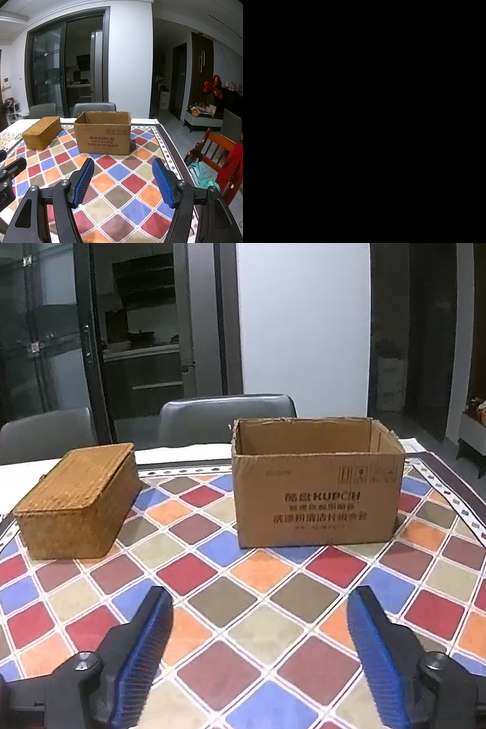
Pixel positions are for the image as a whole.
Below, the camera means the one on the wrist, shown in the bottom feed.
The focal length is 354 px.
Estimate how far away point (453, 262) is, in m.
2.077
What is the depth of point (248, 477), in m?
0.452
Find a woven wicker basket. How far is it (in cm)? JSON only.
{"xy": [77, 502], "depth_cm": 47.3}
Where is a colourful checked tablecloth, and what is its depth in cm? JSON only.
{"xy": [264, 629], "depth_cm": 38.8}
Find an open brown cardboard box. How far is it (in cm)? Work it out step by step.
Pixel: (316, 485)
Edges: (233, 483), (402, 478)
Apparent size = sqrt((402 - 233)^2 + (483 - 478)^2) = 169 px
Real size: about 22.9 cm
Depth = focal length * real size / apparent size = 354 * 22.9 / 169 = 48.0 cm
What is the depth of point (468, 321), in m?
2.080
